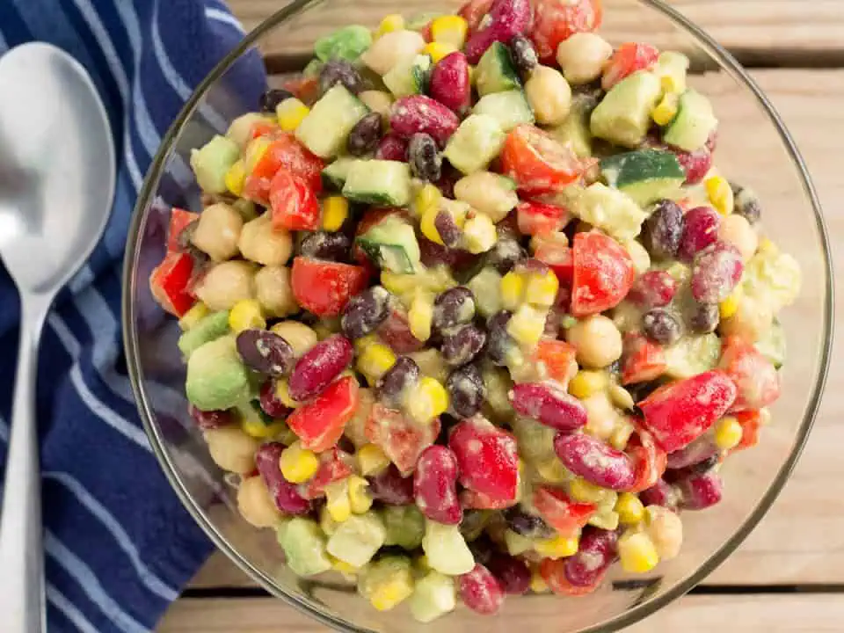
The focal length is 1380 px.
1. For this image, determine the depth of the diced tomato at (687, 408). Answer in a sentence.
Relative to the camera, the diced tomato at (687, 408) sits at a depth of 30.2 cm.
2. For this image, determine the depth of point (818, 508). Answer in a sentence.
Relative to the camera, point (818, 508) sits at a depth of 39.0 cm.
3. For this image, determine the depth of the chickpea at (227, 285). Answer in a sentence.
Relative to the camera, the chickpea at (227, 285) sits at a depth of 32.1 cm.
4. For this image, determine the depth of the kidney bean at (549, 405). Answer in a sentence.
Relative to the camera, the kidney bean at (549, 405) sits at a depth of 29.2 cm.
